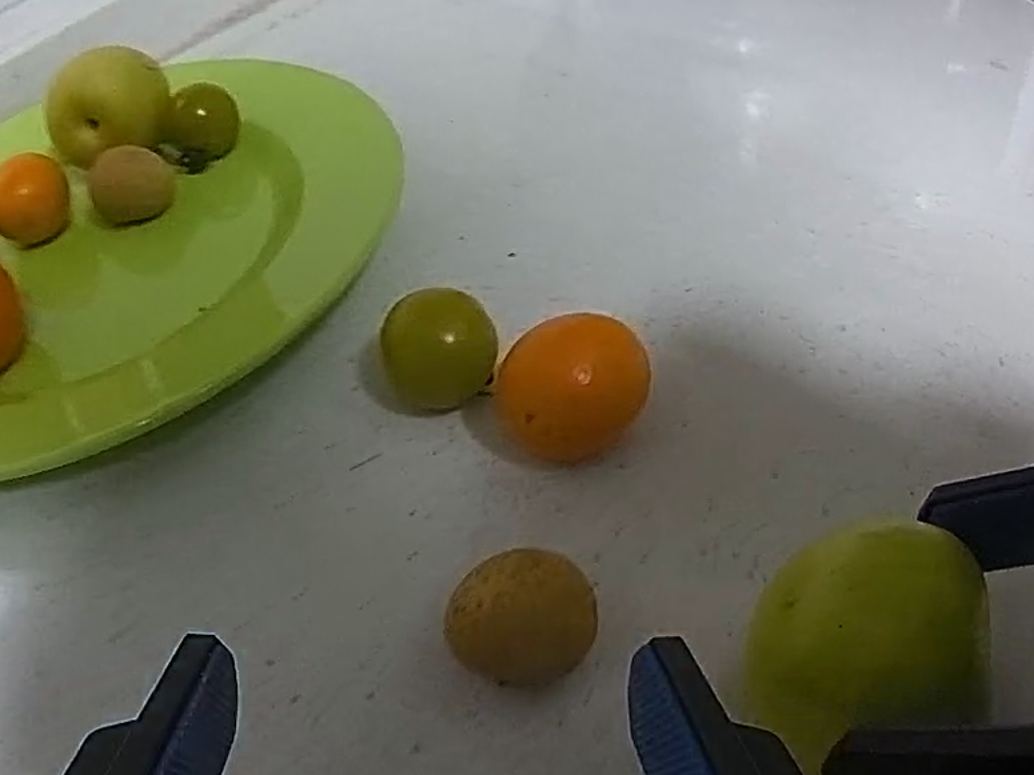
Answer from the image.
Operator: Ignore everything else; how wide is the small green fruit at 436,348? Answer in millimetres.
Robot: 28 millimetres.
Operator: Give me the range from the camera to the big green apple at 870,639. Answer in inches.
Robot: 4.3 inches.
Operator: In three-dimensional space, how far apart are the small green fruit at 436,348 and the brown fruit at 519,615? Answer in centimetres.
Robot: 7.1 centimetres.
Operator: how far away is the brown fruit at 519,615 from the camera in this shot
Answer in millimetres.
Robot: 144 millimetres.
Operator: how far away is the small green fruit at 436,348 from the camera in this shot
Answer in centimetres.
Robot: 19.0 centimetres.
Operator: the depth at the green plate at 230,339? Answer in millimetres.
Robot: 206 millimetres.
